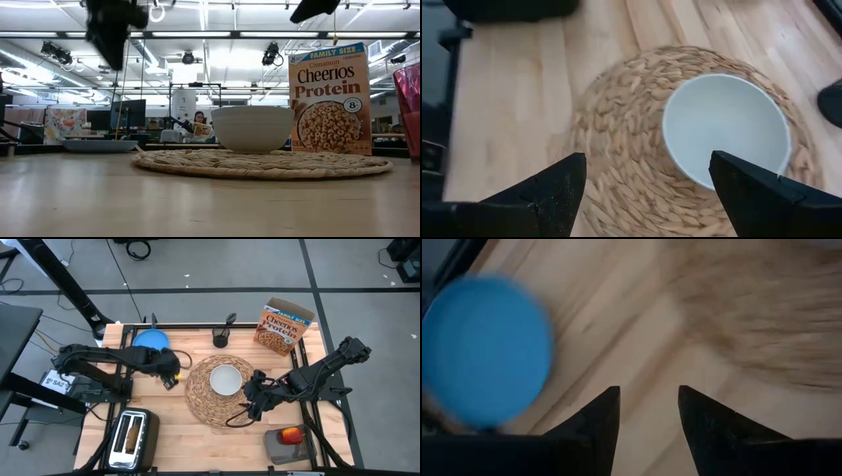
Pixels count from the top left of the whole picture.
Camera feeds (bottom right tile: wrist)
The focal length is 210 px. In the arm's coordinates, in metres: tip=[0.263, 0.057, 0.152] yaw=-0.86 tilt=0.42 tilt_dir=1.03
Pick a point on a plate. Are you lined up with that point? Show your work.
Plate: pixel (484, 351)
Spot straight below the gripper: (659, 379)
Offset right in the picture ≈ -0.252 m
Offset up in the picture ≈ 0.040 m
Picture right, in the arm's axes = (cos(yaw), sin(yaw)) = (cos(-0.86), sin(-0.86)) = (0.652, -0.758)
Picture up, in the arm's axes = (-sin(yaw), cos(yaw)) = (0.758, 0.652)
Move = offset right · picture right + offset up · picture up = -0.252 · (0.652, -0.758) + 0.040 · (0.758, 0.652) = (-0.134, 0.217) m
Goal = tip + move = (0.263, 0.057) + (-0.134, 0.217) = (0.129, 0.274) m
Distance to move = √((-0.134)² + 0.217²) = 0.255 m
Lined up (within 0.02 m)? 0.255 ≥ 0.02, so no
